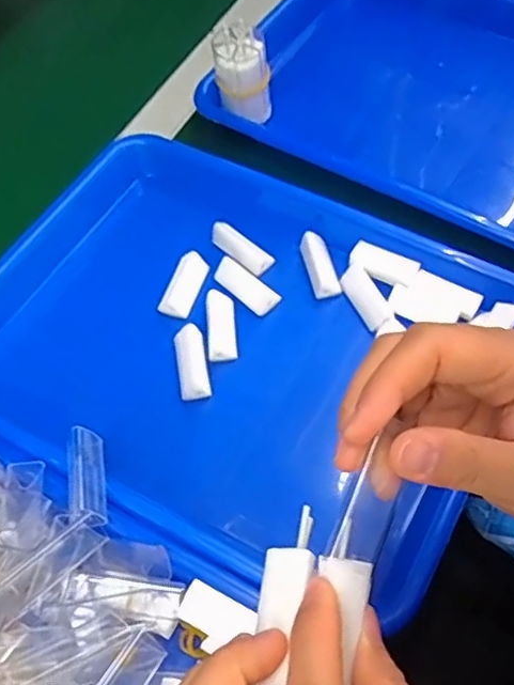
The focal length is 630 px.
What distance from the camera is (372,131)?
71.7 centimetres

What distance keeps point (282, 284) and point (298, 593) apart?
264 millimetres

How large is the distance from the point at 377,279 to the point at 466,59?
0.963 ft

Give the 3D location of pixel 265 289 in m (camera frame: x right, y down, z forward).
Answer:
(0.006, -0.035, 0.432)

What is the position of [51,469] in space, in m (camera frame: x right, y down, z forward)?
(-0.113, 0.071, 0.349)

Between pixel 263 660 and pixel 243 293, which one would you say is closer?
pixel 263 660

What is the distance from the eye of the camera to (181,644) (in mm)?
315

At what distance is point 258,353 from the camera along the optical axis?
40.9 centimetres

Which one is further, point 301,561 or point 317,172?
point 317,172

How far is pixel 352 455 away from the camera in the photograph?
0.700 feet

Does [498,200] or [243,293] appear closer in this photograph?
[243,293]

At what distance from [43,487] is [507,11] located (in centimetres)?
53.6

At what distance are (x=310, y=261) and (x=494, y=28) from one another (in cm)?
30.9

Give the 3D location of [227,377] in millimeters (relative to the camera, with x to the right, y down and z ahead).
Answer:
(-19, 23, 404)

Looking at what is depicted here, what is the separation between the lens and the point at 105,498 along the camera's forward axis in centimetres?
33.8

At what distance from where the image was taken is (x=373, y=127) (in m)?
0.71

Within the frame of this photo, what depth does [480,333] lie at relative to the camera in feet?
0.69

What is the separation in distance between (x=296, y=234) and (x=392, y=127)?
1.036 ft

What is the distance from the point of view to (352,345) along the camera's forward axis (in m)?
0.41

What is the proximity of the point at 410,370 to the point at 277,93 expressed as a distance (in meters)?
0.59

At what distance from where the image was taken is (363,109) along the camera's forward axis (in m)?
0.70

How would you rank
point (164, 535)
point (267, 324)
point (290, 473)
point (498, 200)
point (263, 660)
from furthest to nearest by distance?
point (498, 200), point (267, 324), point (290, 473), point (164, 535), point (263, 660)

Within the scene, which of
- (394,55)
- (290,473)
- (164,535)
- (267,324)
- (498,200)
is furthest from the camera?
(394,55)
